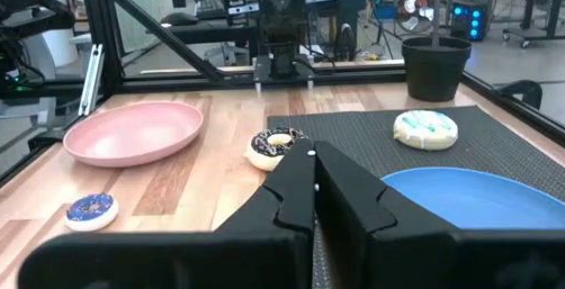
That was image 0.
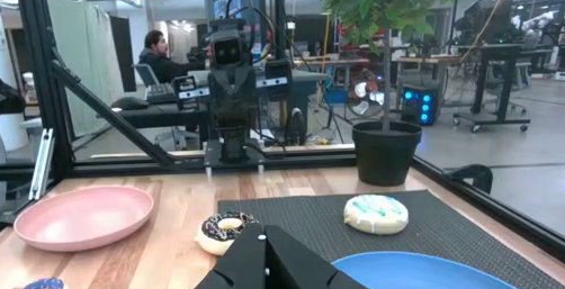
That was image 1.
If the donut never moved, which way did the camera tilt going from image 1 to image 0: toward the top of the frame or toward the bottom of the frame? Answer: Toward the bottom of the frame
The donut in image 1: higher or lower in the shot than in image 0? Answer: Lower
